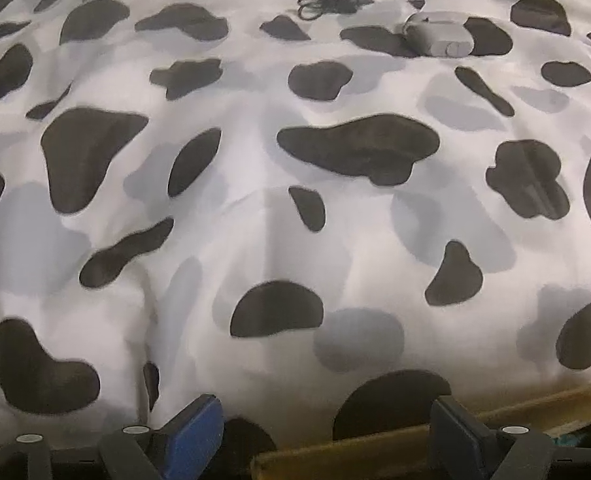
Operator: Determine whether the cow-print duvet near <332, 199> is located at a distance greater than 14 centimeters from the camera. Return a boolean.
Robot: true
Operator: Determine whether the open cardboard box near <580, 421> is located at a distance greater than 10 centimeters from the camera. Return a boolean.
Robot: true
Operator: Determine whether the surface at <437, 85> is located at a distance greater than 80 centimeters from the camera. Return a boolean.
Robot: false
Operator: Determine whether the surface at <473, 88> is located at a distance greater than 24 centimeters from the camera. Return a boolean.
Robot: true
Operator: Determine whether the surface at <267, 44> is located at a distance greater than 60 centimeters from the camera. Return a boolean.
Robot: false
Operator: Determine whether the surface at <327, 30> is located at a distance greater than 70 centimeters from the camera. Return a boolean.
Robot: false
